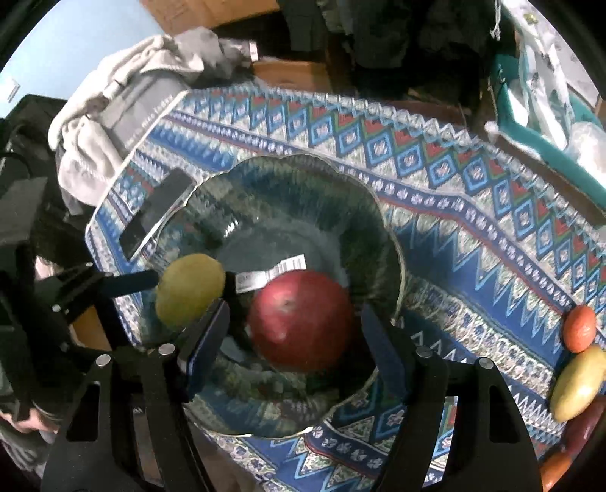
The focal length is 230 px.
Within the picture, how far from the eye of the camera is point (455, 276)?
0.14 m

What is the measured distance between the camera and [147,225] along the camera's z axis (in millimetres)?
298

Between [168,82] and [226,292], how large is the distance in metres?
0.50

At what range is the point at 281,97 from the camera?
0.28 meters

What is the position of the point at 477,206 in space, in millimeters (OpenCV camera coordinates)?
(151, -32, 145)

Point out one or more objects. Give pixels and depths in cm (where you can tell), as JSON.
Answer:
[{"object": "clear glass bowl", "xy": [295, 189]}, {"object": "red apple", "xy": [303, 322], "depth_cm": 12.6}, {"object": "yellow-green fruit", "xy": [189, 291], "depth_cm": 18.1}, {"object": "black phone", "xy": [155, 212], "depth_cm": 30.2}]

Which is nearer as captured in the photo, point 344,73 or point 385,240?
point 385,240

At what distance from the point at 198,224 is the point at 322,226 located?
0.13 metres

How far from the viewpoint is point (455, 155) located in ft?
0.58

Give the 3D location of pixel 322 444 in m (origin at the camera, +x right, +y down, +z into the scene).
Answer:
(0.022, 0.146, 0.123)

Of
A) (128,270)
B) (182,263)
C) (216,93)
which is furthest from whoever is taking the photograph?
(216,93)

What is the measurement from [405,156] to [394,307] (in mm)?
159

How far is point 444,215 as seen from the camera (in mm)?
156

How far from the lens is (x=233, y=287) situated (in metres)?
0.22

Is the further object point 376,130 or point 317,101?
point 317,101

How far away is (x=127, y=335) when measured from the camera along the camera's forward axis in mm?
233

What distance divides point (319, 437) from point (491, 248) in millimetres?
197

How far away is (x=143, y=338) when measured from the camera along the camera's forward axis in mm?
179
